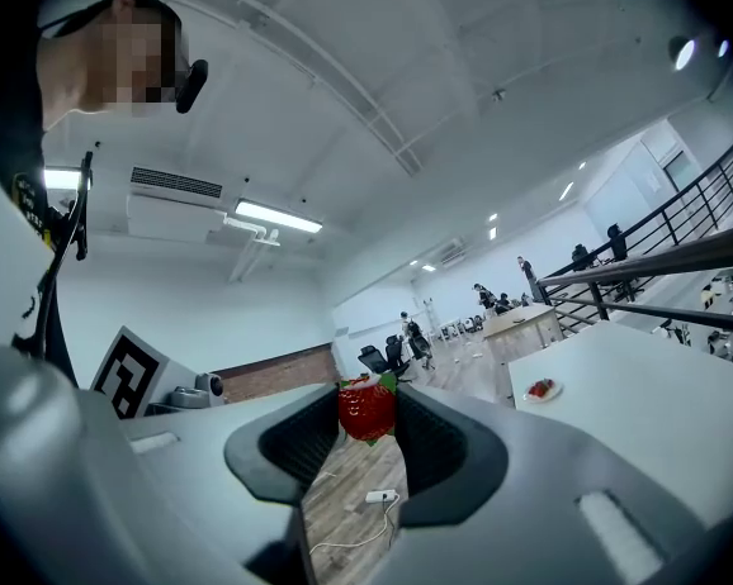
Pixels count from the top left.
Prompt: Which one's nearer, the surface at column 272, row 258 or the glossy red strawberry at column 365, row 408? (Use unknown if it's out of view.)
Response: The glossy red strawberry at column 365, row 408.

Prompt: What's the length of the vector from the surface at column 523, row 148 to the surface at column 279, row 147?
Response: Around 337 centimetres.

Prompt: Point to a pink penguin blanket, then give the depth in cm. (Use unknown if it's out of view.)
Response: unknown

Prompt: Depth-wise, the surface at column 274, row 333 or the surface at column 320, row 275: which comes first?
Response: The surface at column 274, row 333.

